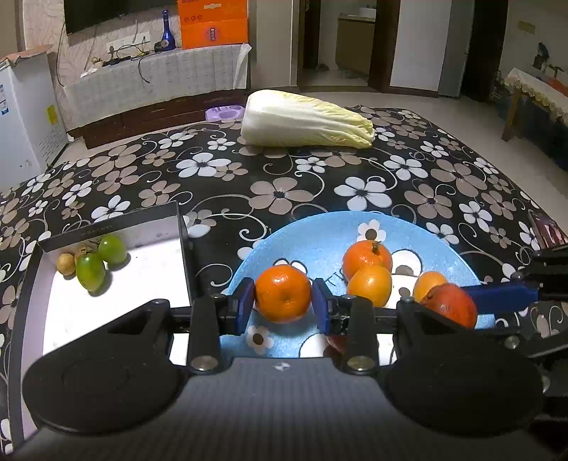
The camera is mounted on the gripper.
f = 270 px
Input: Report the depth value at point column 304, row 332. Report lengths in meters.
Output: about 0.179 m
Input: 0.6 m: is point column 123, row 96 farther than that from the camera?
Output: yes
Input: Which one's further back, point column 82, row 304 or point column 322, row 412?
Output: point column 82, row 304
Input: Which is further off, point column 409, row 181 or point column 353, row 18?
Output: point column 353, row 18
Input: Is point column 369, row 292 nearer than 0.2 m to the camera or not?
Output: yes
